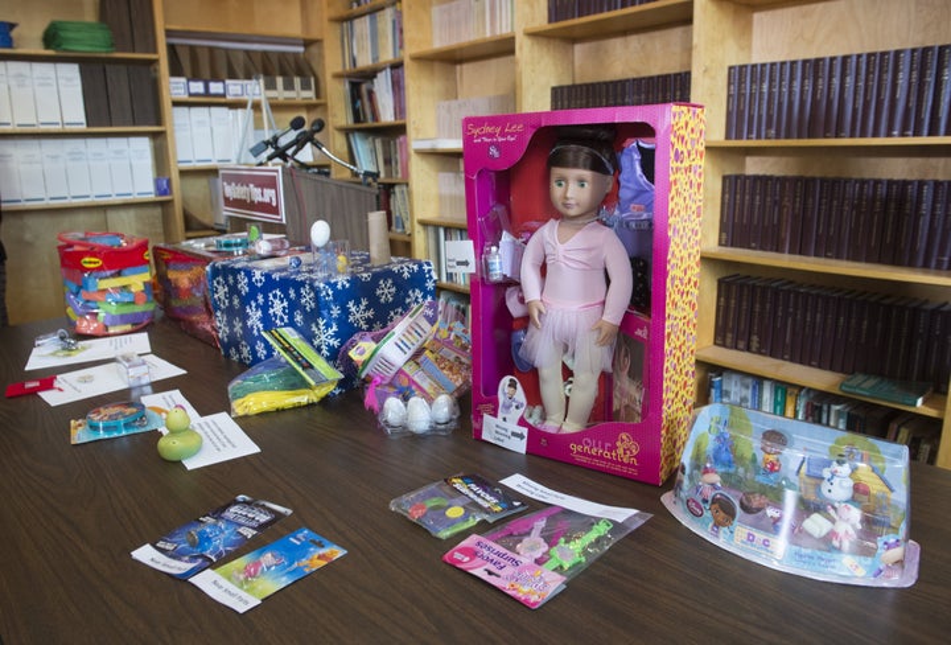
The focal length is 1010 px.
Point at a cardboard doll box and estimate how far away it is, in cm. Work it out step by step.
Location: (647, 323)
Edge pixels: (579, 111), (605, 471)
Span in pixels = sqrt((605 - 579)**2 + (471 - 111)**2) = 361 px
Real span ~ 54.8 cm
Distance = focal length * real span / span in pixels = 1010 * 54.8 / 361 = 153.3 cm
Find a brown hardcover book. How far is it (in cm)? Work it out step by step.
Location: (926, 91)
Edge pixels: (919, 135), (931, 45)
Span in pixels = sqrt((931 - 919)**2 + (135 - 45)**2) = 91 px
Real span ~ 22.4 cm
Distance = focal length * real span / span in pixels = 1010 * 22.4 / 91 = 248.6 cm
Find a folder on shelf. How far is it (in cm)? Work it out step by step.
Location: (21, 94)
Edge pixels: (17, 61), (25, 127)
Span in pixels = sqrt((25 - 17)**2 + (127 - 61)**2) = 66 px
Real span ~ 26.3 cm
Distance = focal length * real span / span in pixels = 1010 * 26.3 / 66 = 402.5 cm
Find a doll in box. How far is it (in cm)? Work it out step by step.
Location: (575, 279)
Edge pixels: (564, 430), (585, 128)
Span in pixels = sqrt((585 - 564)**2 + (430 - 128)**2) = 303 px
Real span ~ 46.6 cm
Distance = focal length * real span / span in pixels = 1010 * 46.6 / 303 = 155.3 cm
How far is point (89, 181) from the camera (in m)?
4.25
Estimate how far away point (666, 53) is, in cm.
332.5
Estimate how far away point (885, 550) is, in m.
1.29
